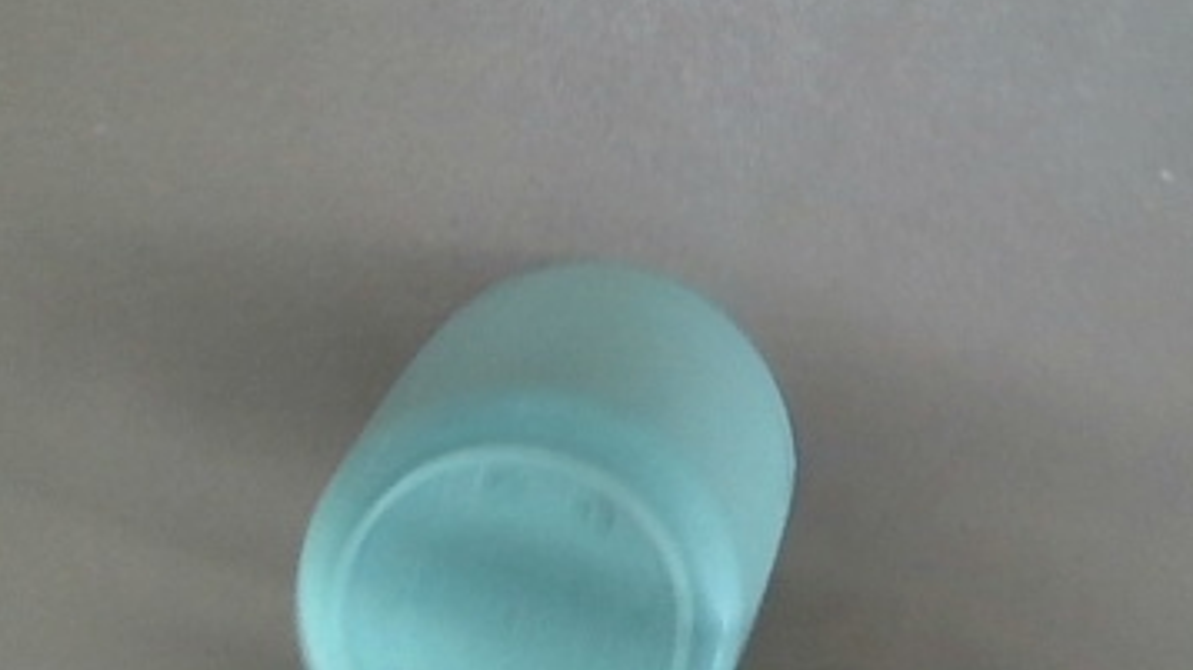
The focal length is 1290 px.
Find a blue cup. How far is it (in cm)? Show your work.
Location: (554, 515)
Edge pixels: (356, 445), (744, 639)
Size in pixels = √((744 − 356)² + (639 − 445)²) = 434 px
Actual size ≈ 5.3 cm
Distance from the camera = focal length × actual size / size in pixels = 1290 × 5.3 / 434 = 15.8 cm
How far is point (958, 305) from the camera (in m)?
0.24
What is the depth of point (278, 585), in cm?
24.6
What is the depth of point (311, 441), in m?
0.24
